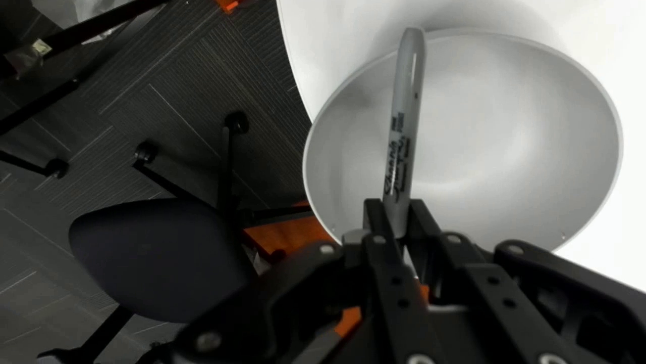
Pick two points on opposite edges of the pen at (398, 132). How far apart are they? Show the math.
Actual span ≈ 1.2 cm
Opposite edges: (389, 131), (415, 134)
Span in pixels = √((415 − 389)² + (134 − 131)²) = 26 px
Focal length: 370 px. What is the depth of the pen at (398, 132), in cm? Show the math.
Depth = focal length × actual span ÷ span in pixels = 370 × 1.2 ÷ 26 = 17.1 cm
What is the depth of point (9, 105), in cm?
122.3
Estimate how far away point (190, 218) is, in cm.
80.1
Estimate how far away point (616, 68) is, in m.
0.23
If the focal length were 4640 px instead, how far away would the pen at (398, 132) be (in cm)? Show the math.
Depth = focal length × actual span ÷ span in pixels = 4640 × 1.2 ÷ 26 = 214.2 cm
